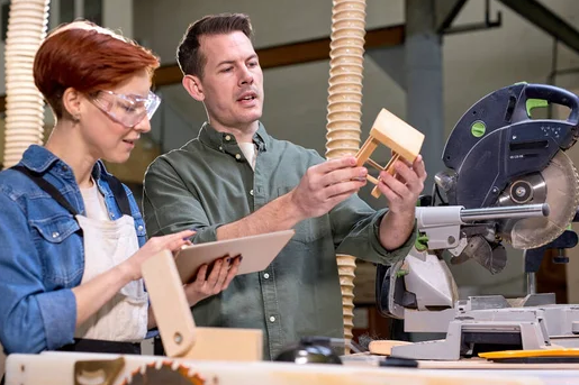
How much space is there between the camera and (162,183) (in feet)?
8.47

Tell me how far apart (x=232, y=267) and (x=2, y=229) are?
0.58m

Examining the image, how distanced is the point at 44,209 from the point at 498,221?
1.53 metres

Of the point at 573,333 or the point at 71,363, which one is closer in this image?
the point at 71,363

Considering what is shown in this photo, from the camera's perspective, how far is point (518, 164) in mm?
2703

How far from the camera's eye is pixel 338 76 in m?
3.07

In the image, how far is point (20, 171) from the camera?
6.09ft

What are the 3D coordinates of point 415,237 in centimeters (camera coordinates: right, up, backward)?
(37, -13, -247)

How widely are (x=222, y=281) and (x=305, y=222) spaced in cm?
60

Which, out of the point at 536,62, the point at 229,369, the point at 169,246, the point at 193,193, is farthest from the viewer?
the point at 536,62

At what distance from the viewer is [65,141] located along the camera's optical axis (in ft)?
6.43

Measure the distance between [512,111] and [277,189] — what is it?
0.85 meters

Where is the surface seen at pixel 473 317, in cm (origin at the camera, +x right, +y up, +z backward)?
(54, -37, -246)

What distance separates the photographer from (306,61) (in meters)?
8.62

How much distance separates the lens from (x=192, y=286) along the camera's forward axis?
2.09 metres

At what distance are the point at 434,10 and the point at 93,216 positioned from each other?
6.82 m

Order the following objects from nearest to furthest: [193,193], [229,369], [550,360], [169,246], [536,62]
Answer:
1. [229,369]
2. [169,246]
3. [550,360]
4. [193,193]
5. [536,62]

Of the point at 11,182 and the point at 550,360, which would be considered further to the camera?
the point at 550,360

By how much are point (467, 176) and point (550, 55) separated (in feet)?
22.4

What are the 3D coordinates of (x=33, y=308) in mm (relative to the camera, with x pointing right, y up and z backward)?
(-514, -232, -1650)

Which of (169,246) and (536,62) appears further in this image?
(536,62)

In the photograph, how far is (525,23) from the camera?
30.2ft

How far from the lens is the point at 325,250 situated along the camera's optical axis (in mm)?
2616
